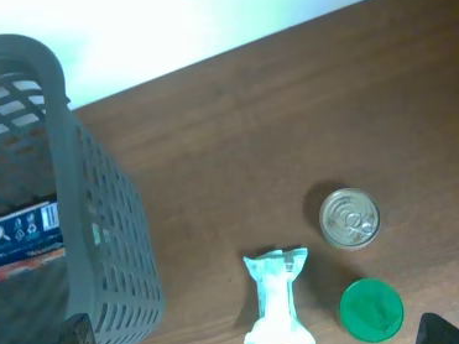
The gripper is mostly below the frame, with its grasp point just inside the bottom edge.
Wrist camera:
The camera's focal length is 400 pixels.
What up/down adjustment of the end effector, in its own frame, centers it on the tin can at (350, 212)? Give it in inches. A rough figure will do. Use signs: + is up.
-7

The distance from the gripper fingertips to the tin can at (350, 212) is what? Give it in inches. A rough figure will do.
17

